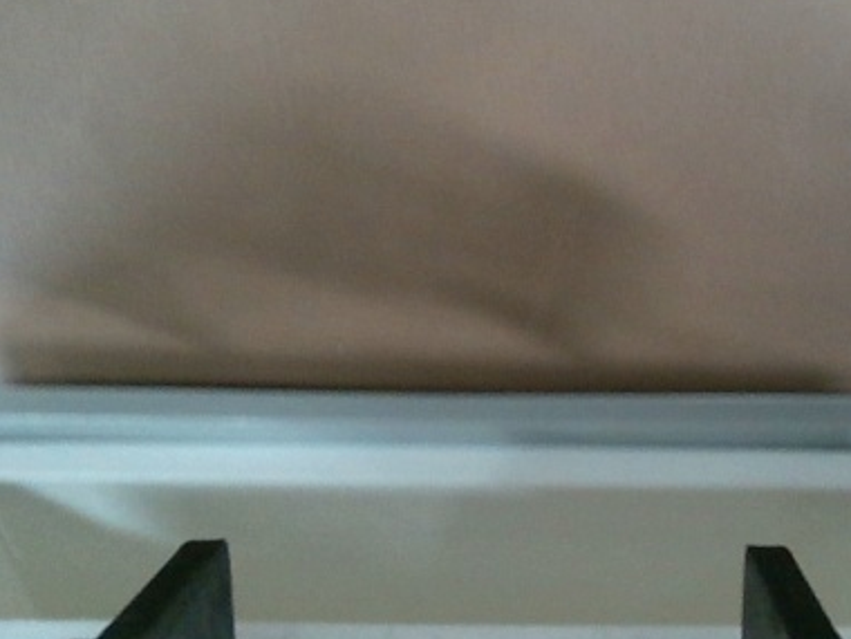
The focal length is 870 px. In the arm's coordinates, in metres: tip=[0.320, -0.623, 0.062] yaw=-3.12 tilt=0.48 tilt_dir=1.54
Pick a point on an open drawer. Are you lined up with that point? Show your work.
Open drawer: pixel (469, 415)
Spot straight below the gripper: (487, 593)
Gap right in the image ≈ -0.009 m
Gap up in the image ≈ -0.010 m (as if seen from straight overhead; perspective puts the point's pixel above the landing spot)
Image right, in the arm's axes = (cos(yaw), sin(yaw)) = (cos(-3.12), sin(-3.12)) = (-1.000, -0.022)
Image up, in the arm's axes = (-sin(yaw), cos(yaw)) = (0.022, -1.000)
Move = gap right × image right + gap up × image up = -0.009 × (-1.000, -0.022) + (-0.010) × (0.022, -1.000) = (0.009, 0.010) m
New position = tip + move = (0.320, -0.623) + (0.009, 0.010) = (0.329, -0.613) m
Distance to move = √(0.009² + 0.010²) = 0.013 m
Lined up (within 0.02 m)? 0.013 < 0.02, so yes
